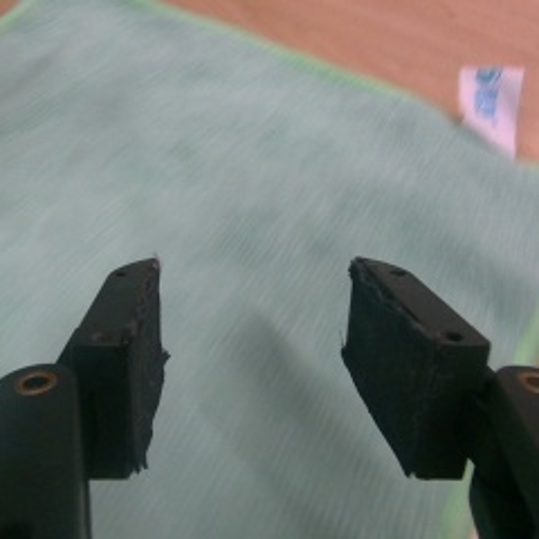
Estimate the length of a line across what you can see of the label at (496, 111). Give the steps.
Physical span ~ 2.2 cm
Opposite edges: (461, 111), (517, 111)
Span in the image = 517 - 461 = 56 px
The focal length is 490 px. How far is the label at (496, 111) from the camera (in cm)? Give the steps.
Distance from the camera = focal length * physical span / span in the image = 490 * 2.2 / 56 = 19.2 cm
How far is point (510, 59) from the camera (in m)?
0.204
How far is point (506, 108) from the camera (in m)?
0.188
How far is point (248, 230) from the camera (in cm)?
15.9
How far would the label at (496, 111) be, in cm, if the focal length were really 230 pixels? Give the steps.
Distance from the camera = focal length * physical span / span in the image = 230 * 2.2 / 56 = 9.0 cm
